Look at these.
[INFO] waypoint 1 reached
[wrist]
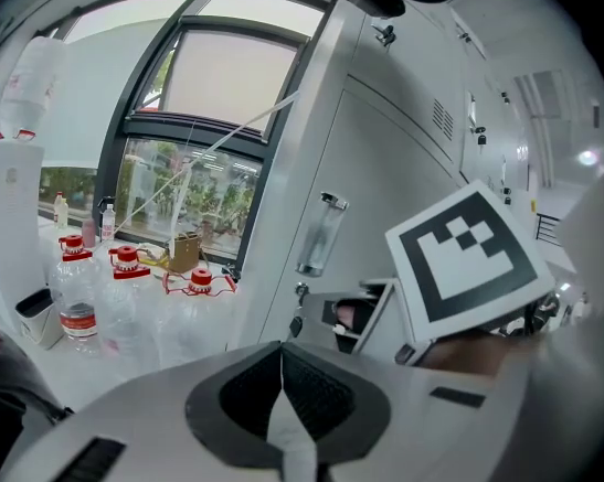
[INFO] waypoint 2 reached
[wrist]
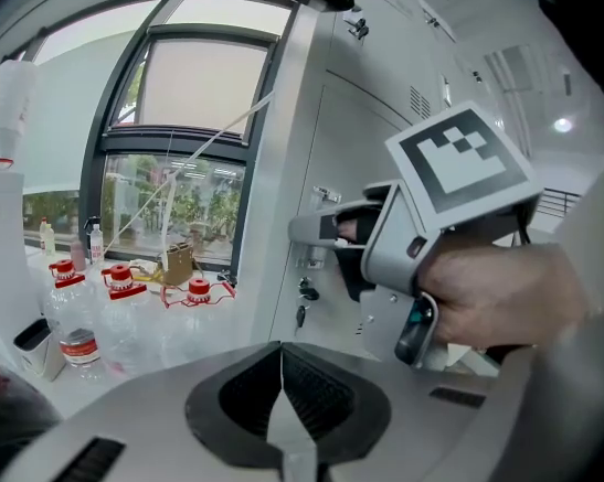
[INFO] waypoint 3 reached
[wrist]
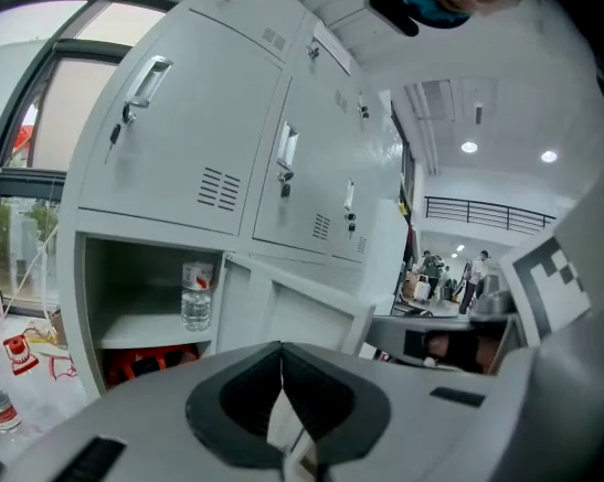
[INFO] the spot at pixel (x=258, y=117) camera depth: 30 centimetres
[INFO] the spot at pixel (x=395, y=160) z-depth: 97 centimetres
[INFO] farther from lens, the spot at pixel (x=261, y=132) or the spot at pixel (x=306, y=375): The spot at pixel (x=261, y=132)
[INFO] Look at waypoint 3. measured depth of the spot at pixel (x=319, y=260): 49 centimetres
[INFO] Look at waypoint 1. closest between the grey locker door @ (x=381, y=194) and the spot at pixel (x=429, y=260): The spot at pixel (x=429, y=260)
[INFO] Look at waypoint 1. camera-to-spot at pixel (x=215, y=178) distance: 79 centimetres
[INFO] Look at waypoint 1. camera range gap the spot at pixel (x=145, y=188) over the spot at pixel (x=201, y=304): 29 centimetres
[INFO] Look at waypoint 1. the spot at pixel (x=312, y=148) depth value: 19 centimetres
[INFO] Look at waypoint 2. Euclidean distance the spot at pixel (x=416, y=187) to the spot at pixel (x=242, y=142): 90 centimetres
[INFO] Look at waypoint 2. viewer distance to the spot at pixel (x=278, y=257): 21 centimetres
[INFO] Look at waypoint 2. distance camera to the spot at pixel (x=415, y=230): 8 centimetres
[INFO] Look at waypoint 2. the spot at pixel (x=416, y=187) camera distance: 8 centimetres
